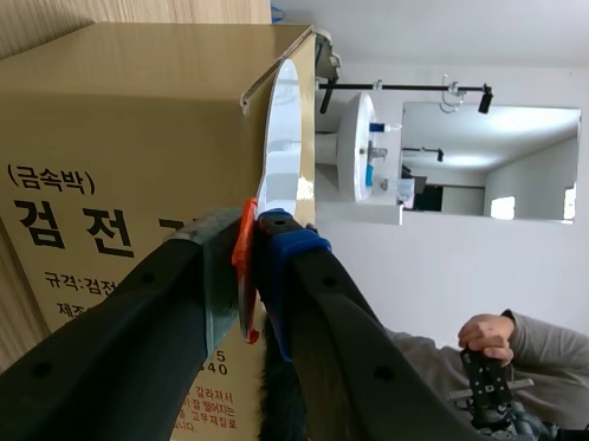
Question: how far is it point (121,37) to the cardboard box at (112,133)
Give it in centimeters. Tell me briefly.
Answer: 7.5 cm

Question: Judge whether the cardboard box at (112,133) lies more than 9 cm away from the camera.
Answer: Yes

Question: I want the depth gap: how far behind point (383,365) is point (121,37) in centimeters? Tell me briefly.
Answer: Point (121,37) is farther by 12.4 cm.

Question: Point (561,266) and point (149,190): which one is nearer to the camera? Tell me briefly.
Answer: Point (149,190) is in front.

Question: More than 100 cm between the camera and point (325,23)?
Answer: Yes

